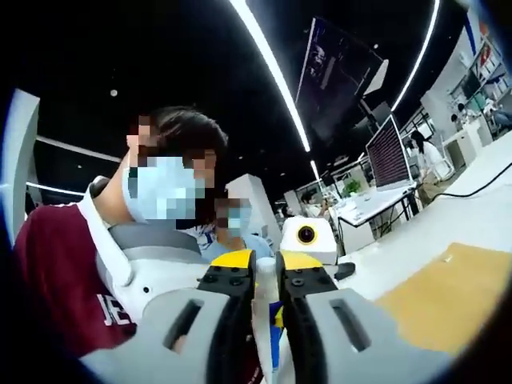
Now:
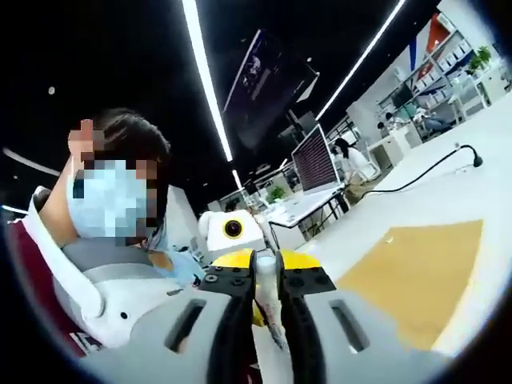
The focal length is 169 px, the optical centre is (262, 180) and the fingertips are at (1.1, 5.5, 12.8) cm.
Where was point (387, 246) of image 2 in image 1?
[445, 265]
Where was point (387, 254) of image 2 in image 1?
[444, 274]
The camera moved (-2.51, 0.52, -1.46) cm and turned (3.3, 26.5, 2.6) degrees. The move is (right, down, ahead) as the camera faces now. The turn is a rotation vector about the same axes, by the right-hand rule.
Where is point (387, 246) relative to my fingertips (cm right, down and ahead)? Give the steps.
Match in image 1: (445, 265)
Lens distortion: too large to triangulate
Depth ≈ 22.8 cm
Right of the camera ≈ 22.8 cm
Down from the camera ≈ 12.2 cm
From the fingertips = (right, down, depth) - fingertips = (22.8, 12.2, 22.8) - (1.1, 5.5, 12.8) = (21.7, 6.7, 10.0) cm
Between the fingers? no
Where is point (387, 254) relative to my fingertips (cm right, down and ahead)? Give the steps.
Match in image 1: (444, 274)
Lens distortion: too large to triangulate
Depth ≈ 20.8 cm
Right of the camera ≈ 21.3 cm
Down from the camera ≈ 12.8 cm
From the fingertips = (right, down, depth) - fingertips = (21.3, 12.8, 20.8) - (1.1, 5.5, 12.8) = (20.2, 7.3, 8.0) cm
Between the fingers? no
